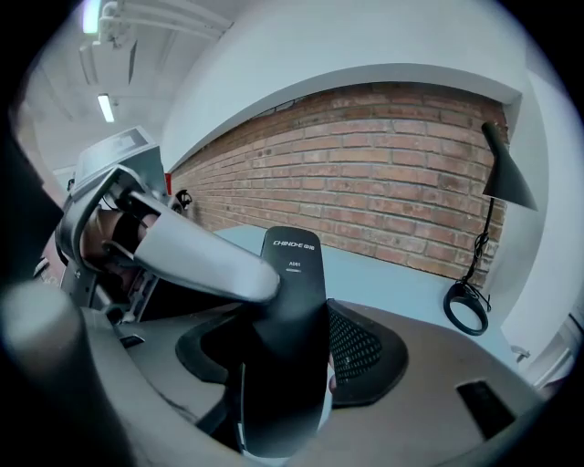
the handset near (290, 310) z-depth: 7.8 cm
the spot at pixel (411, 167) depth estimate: 35.2 cm
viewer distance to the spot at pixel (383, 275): 38.3 cm
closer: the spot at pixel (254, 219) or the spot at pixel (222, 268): the spot at pixel (222, 268)
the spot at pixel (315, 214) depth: 60.8 cm
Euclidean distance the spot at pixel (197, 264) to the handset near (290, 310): 5.9 cm
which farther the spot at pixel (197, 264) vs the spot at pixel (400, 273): the spot at pixel (400, 273)
